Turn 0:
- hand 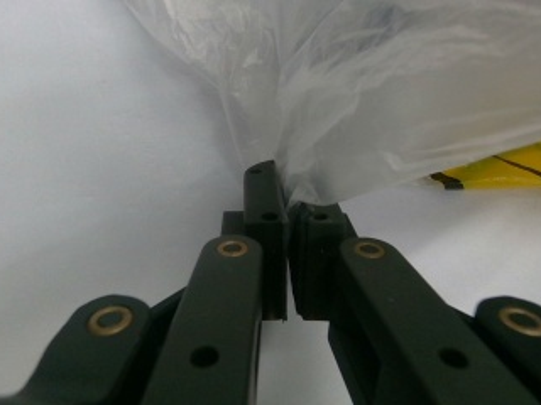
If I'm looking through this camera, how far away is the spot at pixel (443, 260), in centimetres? 12.6
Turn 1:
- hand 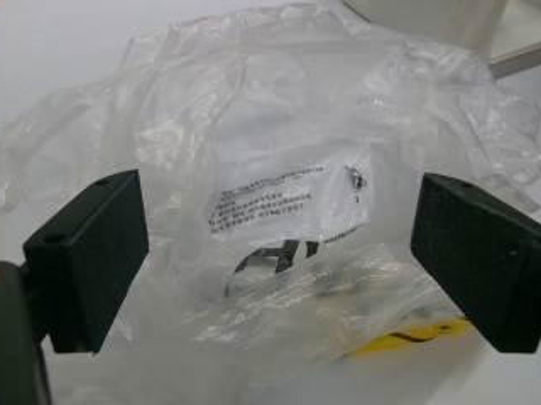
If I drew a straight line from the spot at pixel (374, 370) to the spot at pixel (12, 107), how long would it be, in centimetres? 29.1
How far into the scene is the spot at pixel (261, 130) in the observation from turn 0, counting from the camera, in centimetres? 10.8
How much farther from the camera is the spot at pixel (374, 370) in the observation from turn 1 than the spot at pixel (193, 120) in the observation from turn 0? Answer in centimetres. 6.1
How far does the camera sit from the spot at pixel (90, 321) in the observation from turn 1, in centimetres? 7.6
